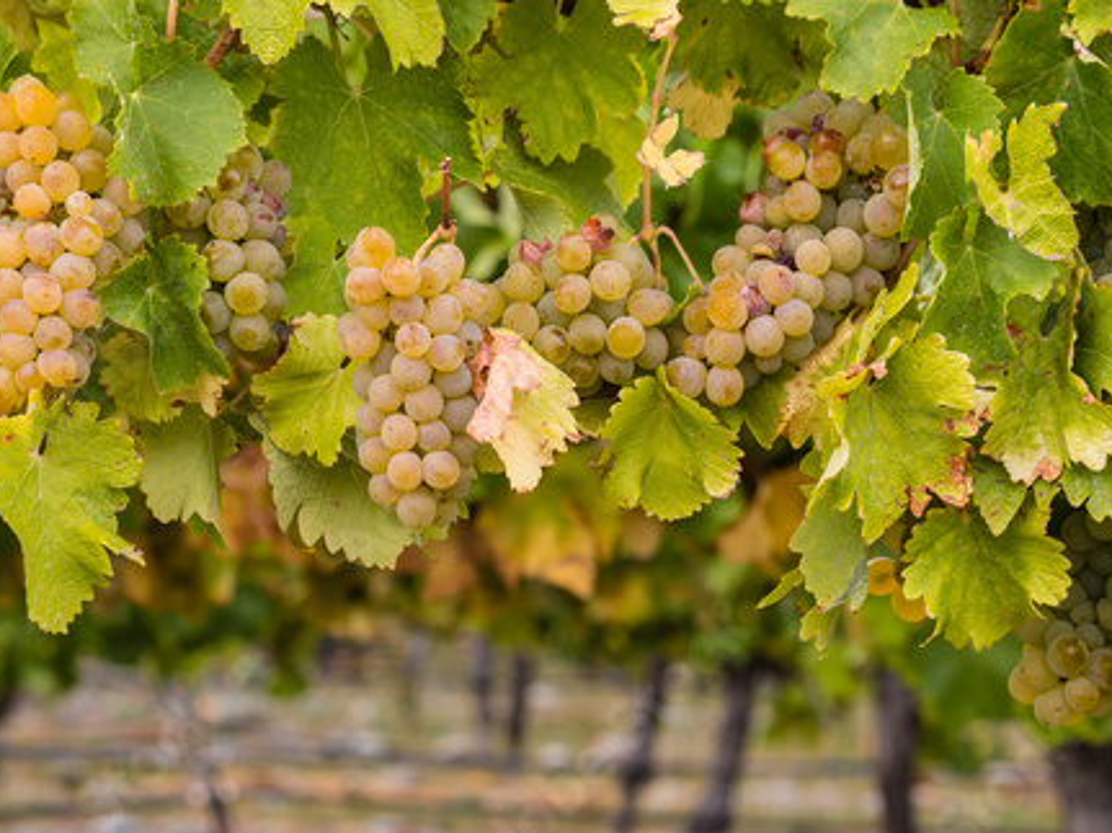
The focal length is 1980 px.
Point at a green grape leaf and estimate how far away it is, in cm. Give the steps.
Pixel: (63, 501)
Edges: (58, 403), (65, 627)
Size in the image = √((65 − 58)² + (627 − 403)²) = 224 px
True size ≈ 8.6 cm
Depth = focal length × true size ÷ size in the image = 1980 × 8.6 ÷ 224 = 76.0 cm
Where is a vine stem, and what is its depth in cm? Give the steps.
Pixel: (648, 174)
Edges: (654, 272), (669, 34)
Size in the image = √((669 − 654)² + (272 − 34)²) = 238 px
True size ≈ 9.6 cm
Depth = focal length × true size ÷ size in the image = 1980 × 9.6 ÷ 238 = 79.9 cm
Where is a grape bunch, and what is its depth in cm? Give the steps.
Pixel: (45, 243)
Edges: (16, 411), (58, 94)
Size in the image = √((58 − 16)² + (411 − 94)²) = 320 px
True size ≈ 12.1 cm
Depth = focal length × true size ÷ size in the image = 1980 × 12.1 ÷ 320 = 74.9 cm
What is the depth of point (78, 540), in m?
0.760
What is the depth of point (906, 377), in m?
0.747
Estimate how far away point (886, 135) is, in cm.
78.8
